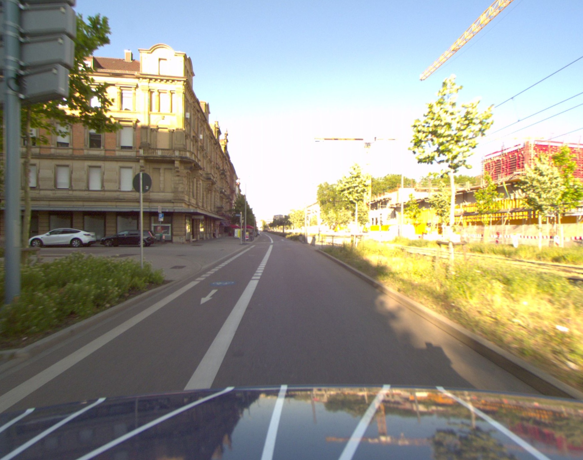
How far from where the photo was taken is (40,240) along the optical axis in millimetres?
23629

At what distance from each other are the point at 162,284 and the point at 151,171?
24169 millimetres

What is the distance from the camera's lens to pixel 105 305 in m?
5.75

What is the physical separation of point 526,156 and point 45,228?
5187 centimetres

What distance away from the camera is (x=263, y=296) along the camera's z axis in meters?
7.53

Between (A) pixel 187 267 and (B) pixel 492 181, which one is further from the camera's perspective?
(B) pixel 492 181

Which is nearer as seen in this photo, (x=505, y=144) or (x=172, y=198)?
(x=172, y=198)

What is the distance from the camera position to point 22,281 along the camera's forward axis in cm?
589

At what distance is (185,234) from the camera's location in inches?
1192

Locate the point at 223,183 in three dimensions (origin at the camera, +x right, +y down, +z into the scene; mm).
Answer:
(-14449, -9651, 63398)

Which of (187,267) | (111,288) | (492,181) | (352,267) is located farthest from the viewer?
(492,181)

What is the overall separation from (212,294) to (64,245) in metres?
23.2

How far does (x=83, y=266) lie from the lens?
815 centimetres

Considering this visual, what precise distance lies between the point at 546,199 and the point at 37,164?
39.8m

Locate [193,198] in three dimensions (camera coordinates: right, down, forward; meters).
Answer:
(-11.50, -3.61, 35.00)

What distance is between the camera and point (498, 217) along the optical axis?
40.7 m

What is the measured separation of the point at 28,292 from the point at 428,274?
9151 millimetres

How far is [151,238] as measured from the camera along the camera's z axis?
1001 inches

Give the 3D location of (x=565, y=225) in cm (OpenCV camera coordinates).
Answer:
(2555, -37, 2906)

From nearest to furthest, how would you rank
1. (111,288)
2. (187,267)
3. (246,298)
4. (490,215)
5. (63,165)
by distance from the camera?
(111,288) → (246,298) → (187,267) → (63,165) → (490,215)

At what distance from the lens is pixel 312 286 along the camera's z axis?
28.0ft

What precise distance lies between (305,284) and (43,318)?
6119mm

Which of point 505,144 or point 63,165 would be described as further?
point 505,144
